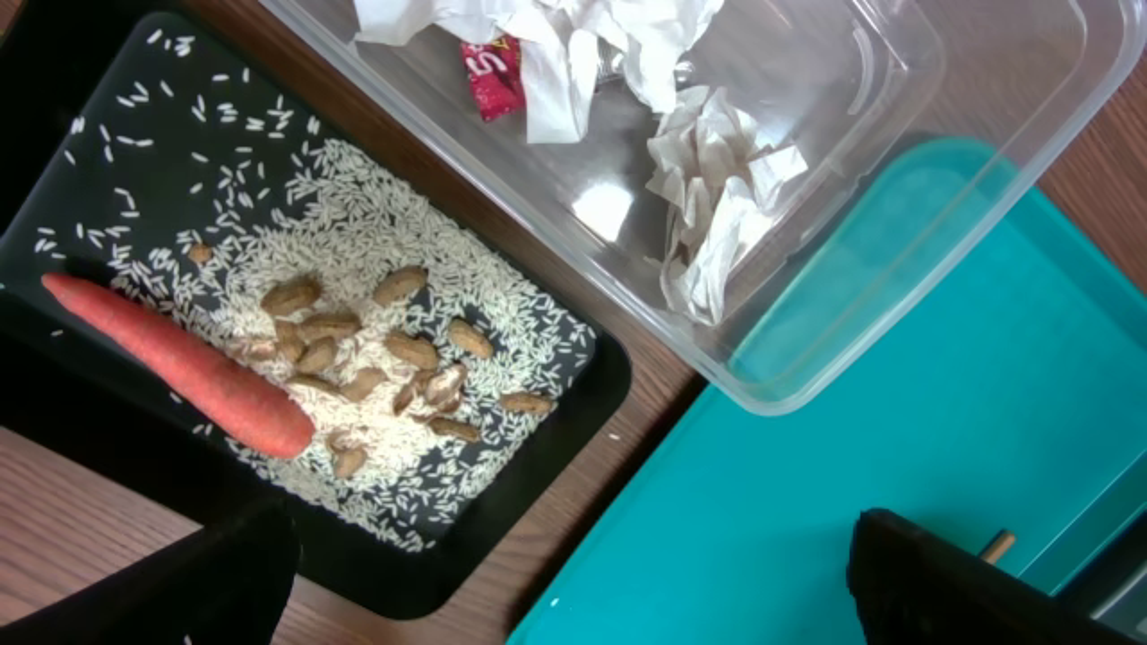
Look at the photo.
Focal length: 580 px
Scanning the photo from the right edge inward, does the red wrapper @ <491, 60> show up earlier than the carrot @ <244, 404>?
=> yes
Measuring sideways from the carrot @ <244, 404>, which edge of the frame, right or left, could a ruler reach only in the longest distance?
=> right
To centre the black tray @ <85, 405> in view, should the wrist camera pan right or left?
=> left
